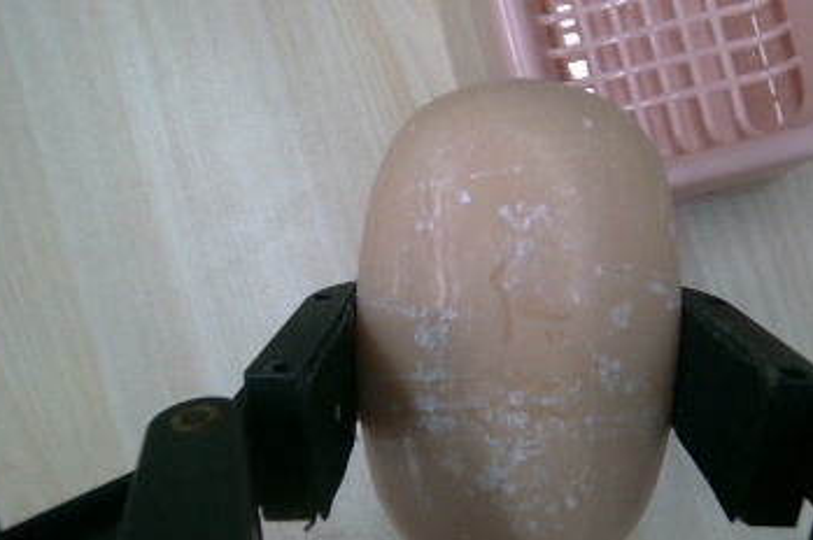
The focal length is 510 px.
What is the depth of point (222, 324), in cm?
15.6
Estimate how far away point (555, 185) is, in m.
0.069
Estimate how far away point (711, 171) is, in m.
0.120
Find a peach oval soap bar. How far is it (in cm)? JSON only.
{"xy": [520, 289], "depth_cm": 6.9}
